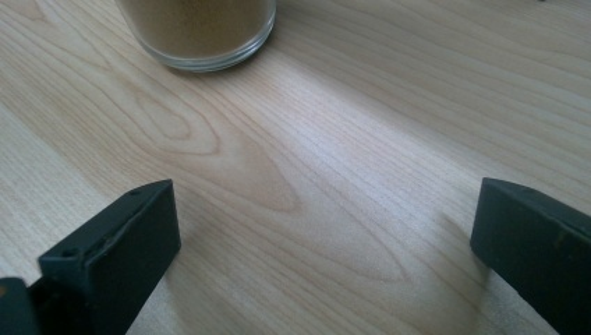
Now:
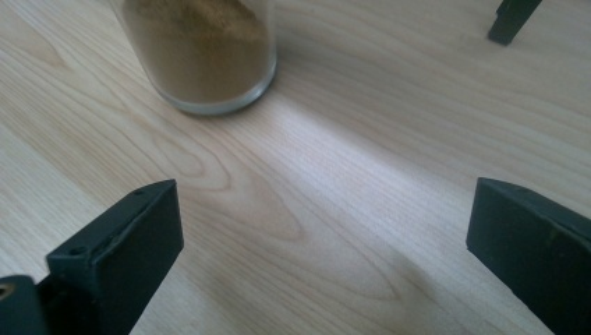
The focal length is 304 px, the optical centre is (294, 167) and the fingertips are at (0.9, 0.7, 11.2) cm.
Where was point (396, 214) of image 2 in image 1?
[408, 185]
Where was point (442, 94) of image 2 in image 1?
[466, 53]
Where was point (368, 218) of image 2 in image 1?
[375, 189]
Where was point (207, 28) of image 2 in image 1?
out of view
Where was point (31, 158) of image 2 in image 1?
[2, 116]
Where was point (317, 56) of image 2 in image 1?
[322, 11]
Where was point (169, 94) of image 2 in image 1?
[154, 48]
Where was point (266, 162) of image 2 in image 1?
[260, 125]
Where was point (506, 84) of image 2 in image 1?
[542, 43]
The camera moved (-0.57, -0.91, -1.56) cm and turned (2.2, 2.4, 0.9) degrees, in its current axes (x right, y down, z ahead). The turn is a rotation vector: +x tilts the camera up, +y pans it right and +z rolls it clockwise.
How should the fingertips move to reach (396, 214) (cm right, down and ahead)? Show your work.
In image 1: (408, 185)
Lens distortion: small
Corrected for the turn = (408, 185) rotated by (-2.2, -2.4, -0.9) degrees = (394, 195)
Disparity in y = 195 − 214 = -19 px
Pixels from centre = 195 − 167 = 28 px
Depth = (focal length × move down − pixels from centre × move ahead) ÷ disparity = (304 × (-0.91) − 28 × (-1.56)) ÷ (-19) = (-276.64 − (-43.68)) ÷ (-19) = -232.96 ÷ (-19) = 12.3 cm
Right of the camera = (x − centre x) × depth ÷ focal length = (396 − 294) × 12.3 ÷ 304 = 4.1 cm
Down from the camera = (y − centre y) × depth ÷ focal length = (214 − 167) × 12.3 ÷ 304 = 1.9 cm
From the fingertips = (right, down, depth) − fingertips = (4.1, 1.9, 12.3) − (0.9, 0.7, 11.2) = (3.2, 1.2, 1.1) cm
Would closing now pinch that exact spot? maybe
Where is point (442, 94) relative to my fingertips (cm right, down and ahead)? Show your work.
In image 1: (466, 53)
Lens distortion: small
Corrected for the turn = (466, 53) rotated by (-2.2, -2.4, -0.9) degrees = (446, 66)
Disparity in y = 66 − 94 = -28 px
Pixels from centre = 66 − 167 = -101 px
Depth = (focal length × move down − pixels from centre × move ahead) ÷ disparity = (304 × (-0.91) − (-101) × (-1.56)) ÷ (-28) = (-276.64 − 157.56) ÷ (-28) = -434.2 ÷ (-28) = 15.5 cm
Right of the camera = (x − centre x) × depth ÷ focal length = (442 − 294) × 15.5 ÷ 304 = 7.5 cm
Down from the camera = (y − centre y) × depth ÷ focal length = (94 − 167) × 15.5 ÷ 304 = -3.7 cm
From the fingertips = (right, down, depth) − fingertips = (7.5, -3.7, 15.5) − (0.9, 0.7, 11.2) = (6.6, -4.4, 4.3) cm
Would closing now pinch that exact spot? no
